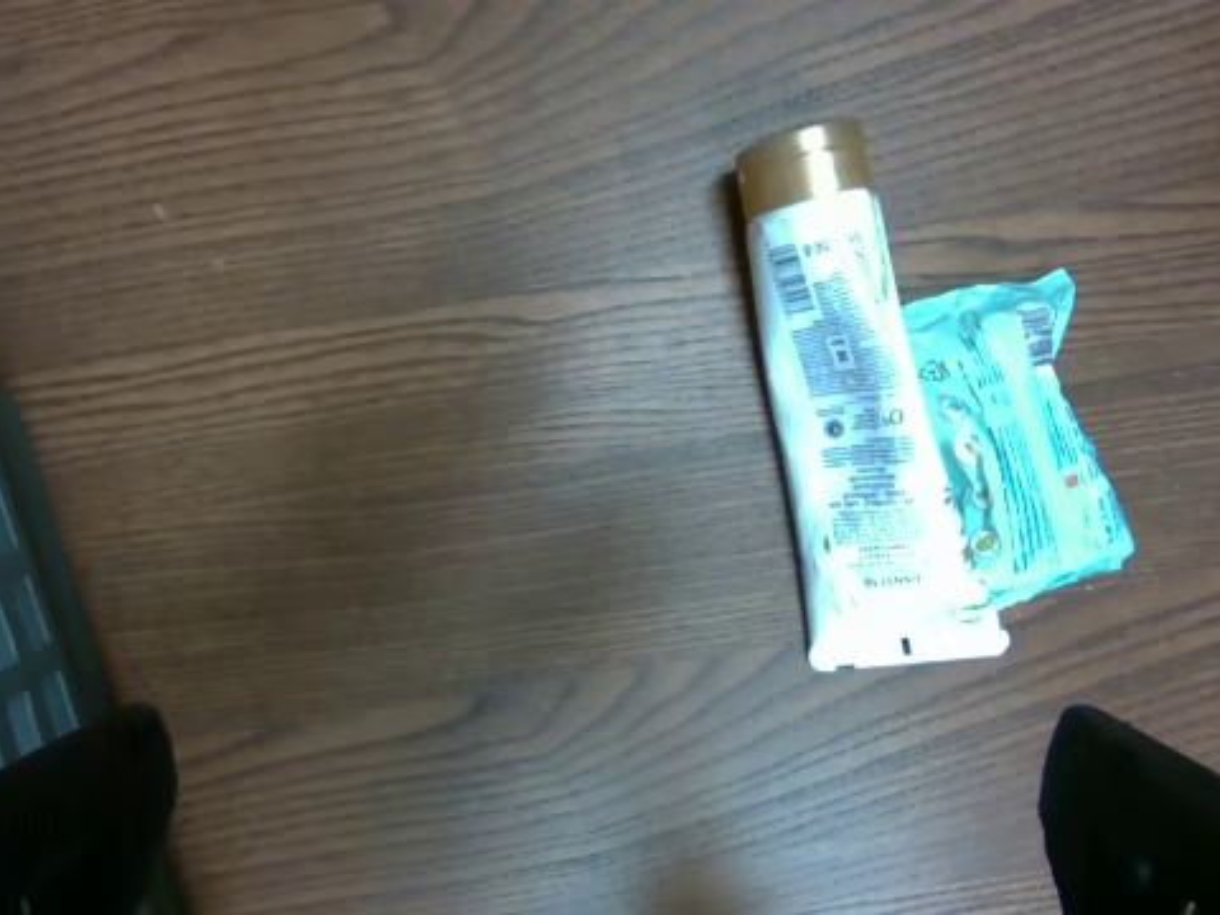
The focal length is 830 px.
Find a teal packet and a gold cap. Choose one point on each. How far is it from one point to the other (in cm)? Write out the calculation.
Teal packet: pixel (1033, 494), depth ≈ 31.9 cm
Gold cap: pixel (801, 163), depth ≈ 29.3 cm
Difference across the image ≈ 15.3 cm
Depth difference = 31.9 - 29.3 = 2.6 cm
Total distance = √(difference across the image² + depth difference²) = √(15.3² + 2.6²) = 15.5 cm
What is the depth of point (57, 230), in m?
0.330
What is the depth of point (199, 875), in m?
0.354
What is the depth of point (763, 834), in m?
0.359
